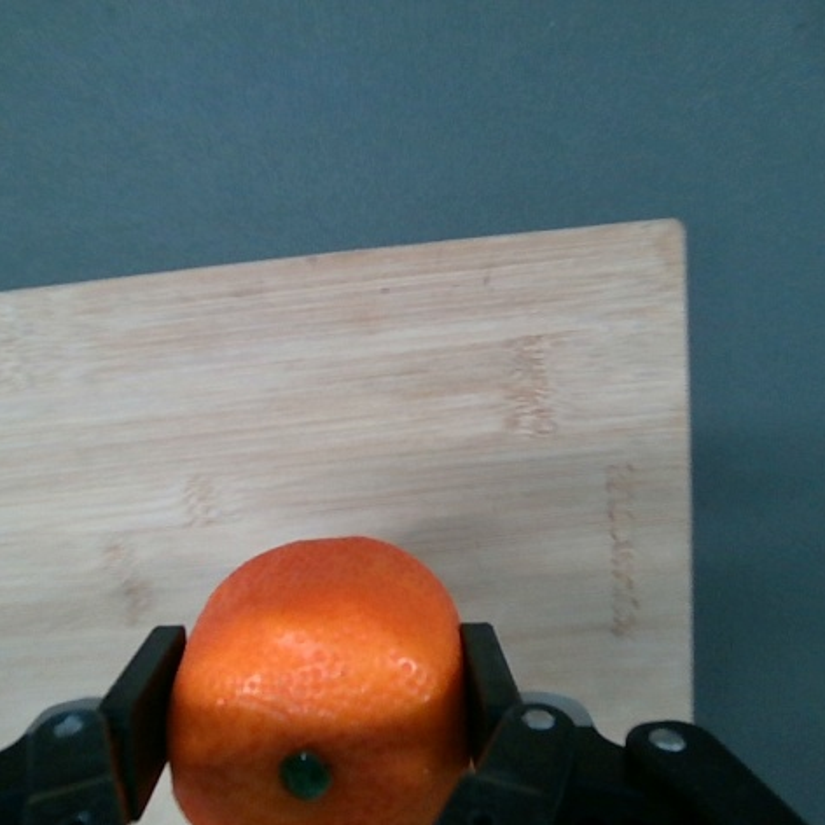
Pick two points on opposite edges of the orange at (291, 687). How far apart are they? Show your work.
Real size ≈ 5.7 cm
Edge pixels: (173, 687), (462, 687)
Apparent size = 462 − 173 = 289 px
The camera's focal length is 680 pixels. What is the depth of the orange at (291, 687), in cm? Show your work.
Distance = focal length × real size ÷ apparent size = 680 × 5.7 ÷ 289 = 13.4 cm
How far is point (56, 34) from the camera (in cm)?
23.1
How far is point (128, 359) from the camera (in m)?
0.241
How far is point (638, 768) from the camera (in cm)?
10.4
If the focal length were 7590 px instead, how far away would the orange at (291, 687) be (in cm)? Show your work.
Distance = focal length × real size ÷ apparent size = 7590 × 5.7 ÷ 289 = 149.7 cm
